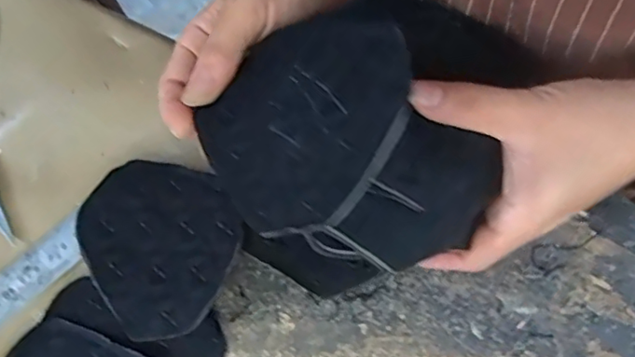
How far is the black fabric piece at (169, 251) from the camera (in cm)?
32.5
